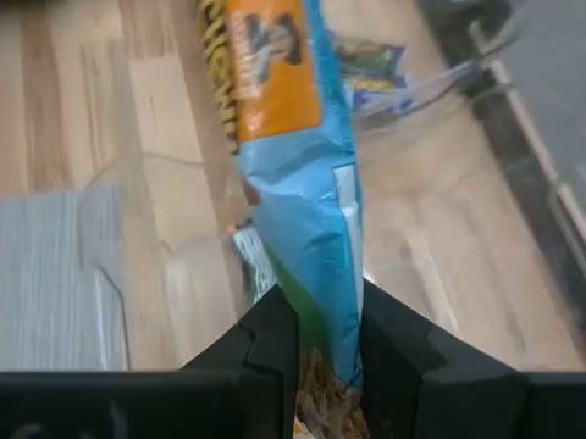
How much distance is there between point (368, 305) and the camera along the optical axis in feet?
0.278

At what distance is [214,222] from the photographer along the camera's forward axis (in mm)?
292

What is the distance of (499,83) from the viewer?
345mm

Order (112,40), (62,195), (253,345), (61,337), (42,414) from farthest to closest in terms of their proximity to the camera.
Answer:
(112,40)
(62,195)
(61,337)
(253,345)
(42,414)

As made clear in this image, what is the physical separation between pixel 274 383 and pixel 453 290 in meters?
0.264

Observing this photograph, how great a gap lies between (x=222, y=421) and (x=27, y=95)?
376 mm

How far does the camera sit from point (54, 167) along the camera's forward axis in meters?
0.301

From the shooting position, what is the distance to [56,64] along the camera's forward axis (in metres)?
0.331

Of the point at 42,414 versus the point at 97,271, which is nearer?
the point at 42,414

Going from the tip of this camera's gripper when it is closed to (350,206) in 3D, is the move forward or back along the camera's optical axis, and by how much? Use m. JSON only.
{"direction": "back", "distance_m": 0.033}

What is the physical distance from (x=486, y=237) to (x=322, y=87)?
10.64 inches

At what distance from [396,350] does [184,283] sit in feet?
0.754

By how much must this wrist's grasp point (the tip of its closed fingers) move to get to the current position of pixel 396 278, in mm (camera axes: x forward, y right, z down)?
(178, 66, 24)

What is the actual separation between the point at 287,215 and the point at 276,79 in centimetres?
2.6

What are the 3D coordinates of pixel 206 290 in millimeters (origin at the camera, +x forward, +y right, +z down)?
(275, -60, 50)

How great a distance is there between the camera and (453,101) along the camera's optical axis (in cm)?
33.8

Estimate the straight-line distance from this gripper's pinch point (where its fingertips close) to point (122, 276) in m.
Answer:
0.212

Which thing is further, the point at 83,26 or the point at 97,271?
the point at 83,26

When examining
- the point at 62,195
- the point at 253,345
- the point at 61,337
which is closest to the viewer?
the point at 253,345

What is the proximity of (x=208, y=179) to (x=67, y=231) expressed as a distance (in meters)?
0.109

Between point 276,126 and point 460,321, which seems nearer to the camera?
point 276,126

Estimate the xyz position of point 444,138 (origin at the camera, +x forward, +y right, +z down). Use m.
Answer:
(0.329, 0.125, -0.067)

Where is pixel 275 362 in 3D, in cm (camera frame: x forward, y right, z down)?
(6.1, -0.3, 2.2)

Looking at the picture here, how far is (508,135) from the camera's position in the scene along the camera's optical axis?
334 millimetres

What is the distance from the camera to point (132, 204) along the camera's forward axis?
0.966 ft

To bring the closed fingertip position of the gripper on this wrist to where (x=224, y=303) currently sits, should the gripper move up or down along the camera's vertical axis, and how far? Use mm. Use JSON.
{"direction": "down", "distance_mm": 39}

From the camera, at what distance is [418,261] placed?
0.293 m
